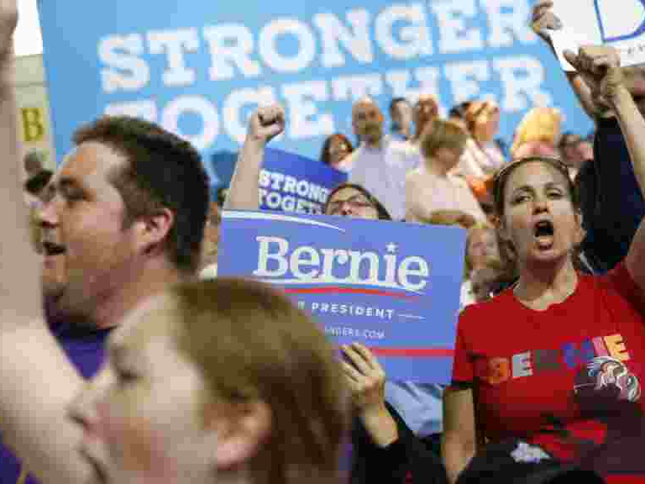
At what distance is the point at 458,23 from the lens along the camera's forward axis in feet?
31.1

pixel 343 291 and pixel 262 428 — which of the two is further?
pixel 343 291

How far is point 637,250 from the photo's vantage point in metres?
3.29

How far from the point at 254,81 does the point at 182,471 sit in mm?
7637

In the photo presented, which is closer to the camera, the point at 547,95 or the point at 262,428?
the point at 262,428

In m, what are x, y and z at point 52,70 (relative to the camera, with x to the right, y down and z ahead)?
(-1.72, -1.09, 8.27)

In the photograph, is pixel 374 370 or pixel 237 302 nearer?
pixel 237 302

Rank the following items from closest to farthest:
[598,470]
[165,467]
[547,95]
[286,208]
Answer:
[165,467], [598,470], [286,208], [547,95]

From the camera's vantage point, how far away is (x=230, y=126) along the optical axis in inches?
345

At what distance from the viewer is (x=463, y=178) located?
7939 mm

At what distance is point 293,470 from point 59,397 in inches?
11.1

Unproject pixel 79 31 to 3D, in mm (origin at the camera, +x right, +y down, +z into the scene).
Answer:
(-1583, -1370, 8464)

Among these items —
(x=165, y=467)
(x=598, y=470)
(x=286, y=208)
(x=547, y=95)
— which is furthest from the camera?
(x=547, y=95)

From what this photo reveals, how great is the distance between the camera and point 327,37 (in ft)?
30.0

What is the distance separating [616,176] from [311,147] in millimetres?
5437

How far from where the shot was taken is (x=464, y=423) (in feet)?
11.0

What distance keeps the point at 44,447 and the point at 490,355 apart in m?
2.03

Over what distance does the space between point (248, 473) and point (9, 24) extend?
0.51 meters

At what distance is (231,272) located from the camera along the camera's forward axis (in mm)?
3377

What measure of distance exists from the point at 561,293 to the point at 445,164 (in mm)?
4136

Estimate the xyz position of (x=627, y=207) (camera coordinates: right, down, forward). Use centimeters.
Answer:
(85, -9, 366)

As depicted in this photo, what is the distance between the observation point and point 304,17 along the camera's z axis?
30.0ft

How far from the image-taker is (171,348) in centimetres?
133
